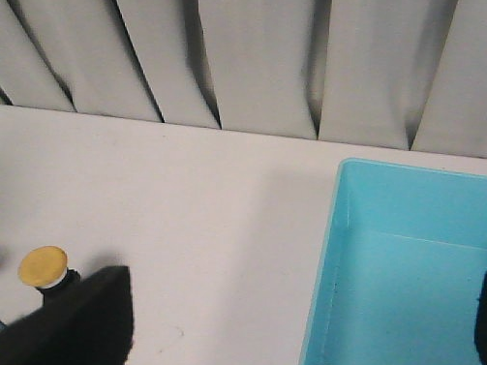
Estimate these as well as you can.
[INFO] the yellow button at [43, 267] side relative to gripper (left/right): Left
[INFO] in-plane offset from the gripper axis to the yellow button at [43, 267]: Left 21.8 centimetres / down 12.8 centimetres
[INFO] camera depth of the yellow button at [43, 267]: 39.2 centimetres
